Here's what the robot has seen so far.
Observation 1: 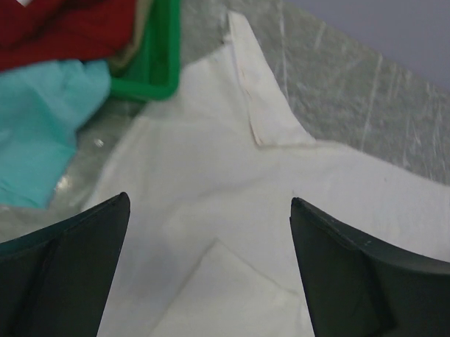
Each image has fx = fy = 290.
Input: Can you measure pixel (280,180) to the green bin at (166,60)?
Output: 21.3 cm
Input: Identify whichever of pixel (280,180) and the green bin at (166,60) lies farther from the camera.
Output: Pixel (280,180)
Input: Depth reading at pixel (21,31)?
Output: 18.6 cm
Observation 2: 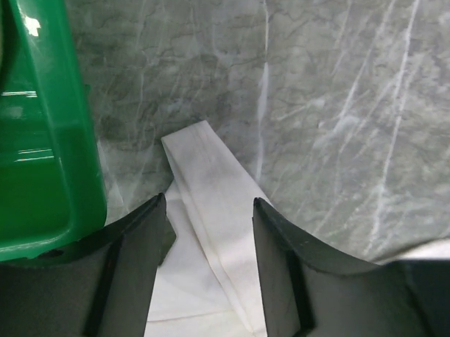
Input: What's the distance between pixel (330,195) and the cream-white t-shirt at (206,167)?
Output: 10.3 cm
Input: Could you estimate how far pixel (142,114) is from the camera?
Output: 14.9 cm
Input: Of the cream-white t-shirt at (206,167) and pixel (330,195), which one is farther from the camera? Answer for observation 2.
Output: Pixel (330,195)
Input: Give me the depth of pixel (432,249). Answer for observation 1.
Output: 55.6 cm
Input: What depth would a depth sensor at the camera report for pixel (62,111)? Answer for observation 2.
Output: 8.0 cm
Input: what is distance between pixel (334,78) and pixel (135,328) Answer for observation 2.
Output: 16.7 cm
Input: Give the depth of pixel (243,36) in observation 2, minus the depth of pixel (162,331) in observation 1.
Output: -14.7 cm
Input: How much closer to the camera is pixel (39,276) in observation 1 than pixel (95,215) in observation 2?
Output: 2.2 cm
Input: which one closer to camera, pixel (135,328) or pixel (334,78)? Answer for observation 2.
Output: Pixel (135,328)
